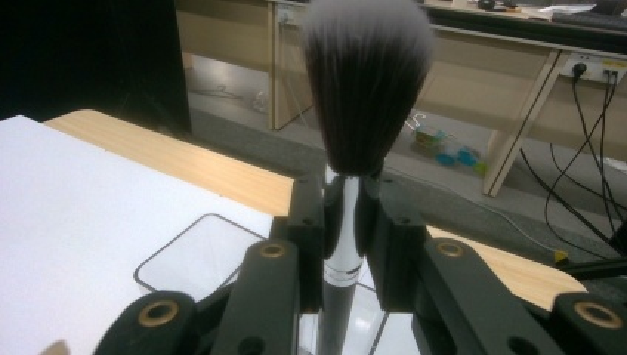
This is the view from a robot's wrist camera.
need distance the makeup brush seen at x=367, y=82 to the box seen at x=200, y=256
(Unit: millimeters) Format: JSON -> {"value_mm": 177}
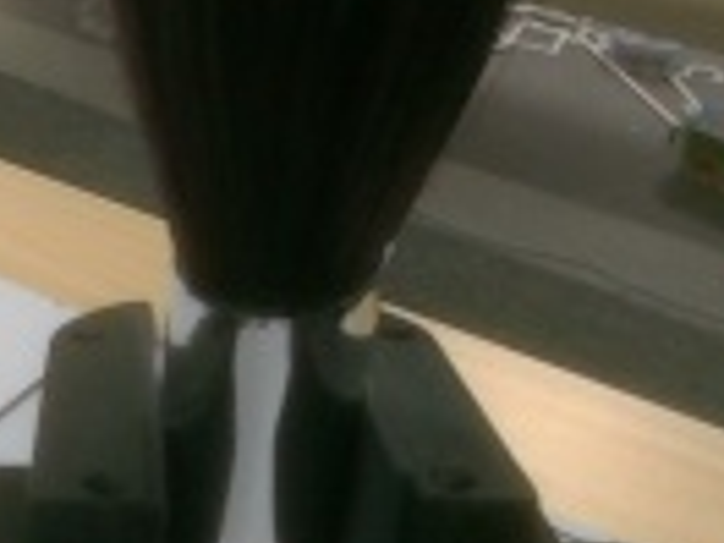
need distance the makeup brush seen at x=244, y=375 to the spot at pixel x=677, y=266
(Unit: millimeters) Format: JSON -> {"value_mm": 1828}
